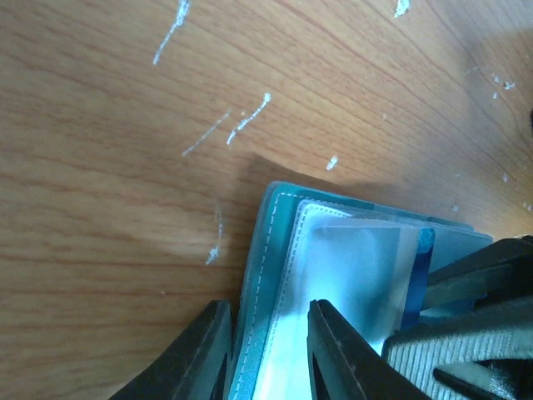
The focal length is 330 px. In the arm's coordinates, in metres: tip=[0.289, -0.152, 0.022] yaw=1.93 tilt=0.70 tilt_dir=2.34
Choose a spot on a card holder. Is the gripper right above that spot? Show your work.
Card holder: pixel (334, 258)
Going straight down, the gripper lands at: (266, 318)
Offset right in the picture ≈ 0.026 m
Offset up in the picture ≈ 0.014 m
Picture right, in the arm's axes = (cos(yaw), sin(yaw)) = (cos(1.93), sin(1.93)) = (-0.352, 0.936)
Picture up, in the arm's axes = (-sin(yaw), cos(yaw)) = (-0.936, -0.352)
Move = offset right · picture right + offset up · picture up = 0.026 · (-0.352, 0.936) + 0.014 · (-0.936, -0.352) = (-0.022, 0.019) m
New position = tip + move = (0.289, -0.152) + (-0.022, 0.019) = (0.267, -0.133) m
Distance to move = √((-0.022)² + 0.019²) = 0.029 m
Lined up (within 0.02 m)? 0.029 ≥ 0.02, so no
